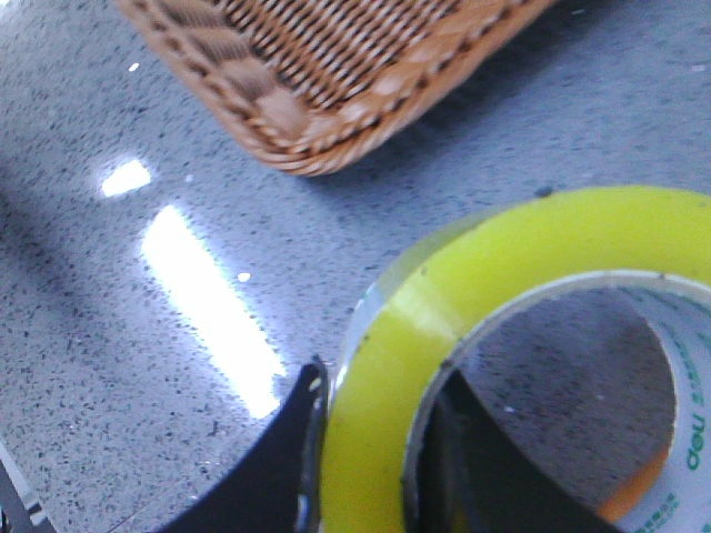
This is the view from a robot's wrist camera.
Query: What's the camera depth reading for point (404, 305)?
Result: Approximately 86 mm
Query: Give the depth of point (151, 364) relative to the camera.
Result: Approximately 267 mm
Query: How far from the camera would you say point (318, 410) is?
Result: Approximately 97 mm
